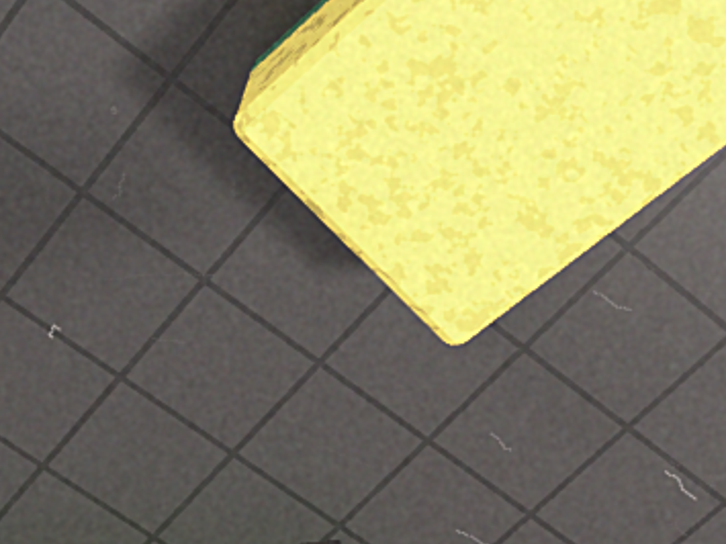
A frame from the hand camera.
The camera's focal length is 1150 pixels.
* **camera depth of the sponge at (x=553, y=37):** 18.4 cm
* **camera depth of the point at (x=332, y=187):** 19.5 cm
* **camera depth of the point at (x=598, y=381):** 25.4 cm
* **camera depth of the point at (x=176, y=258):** 24.2 cm
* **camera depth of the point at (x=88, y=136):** 23.0 cm
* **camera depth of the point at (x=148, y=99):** 22.6 cm
